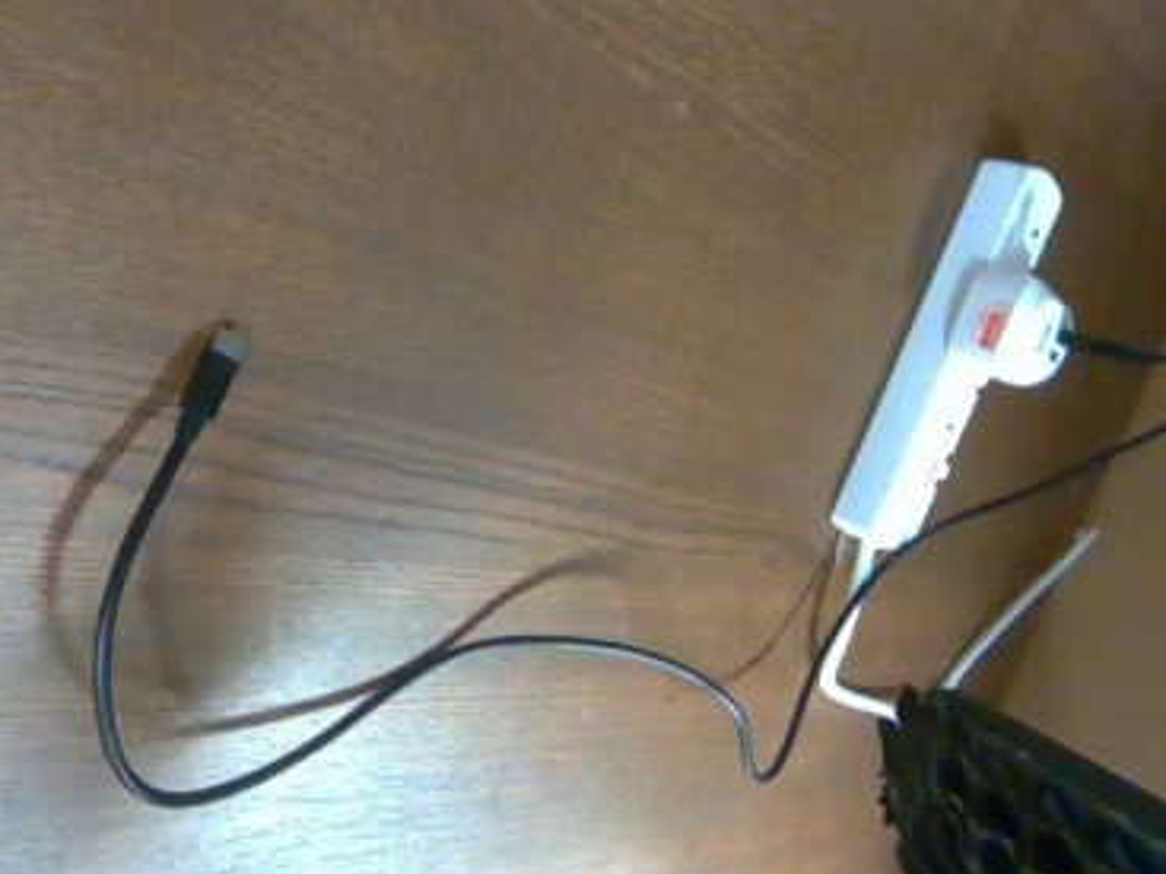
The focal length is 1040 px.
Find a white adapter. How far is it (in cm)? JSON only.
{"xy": [989, 319], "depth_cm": 49.3}
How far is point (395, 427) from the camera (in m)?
0.34
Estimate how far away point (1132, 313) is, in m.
0.73
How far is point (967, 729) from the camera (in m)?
0.09
